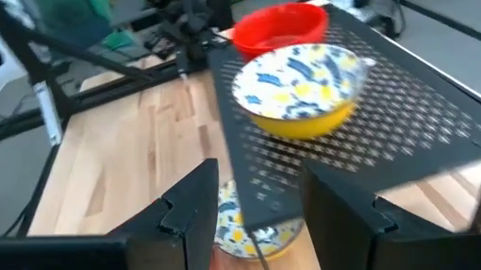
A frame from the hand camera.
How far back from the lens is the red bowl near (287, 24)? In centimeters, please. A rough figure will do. 42
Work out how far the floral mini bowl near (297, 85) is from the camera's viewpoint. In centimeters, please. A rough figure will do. 32
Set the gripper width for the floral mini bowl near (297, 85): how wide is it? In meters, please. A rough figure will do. 0.12
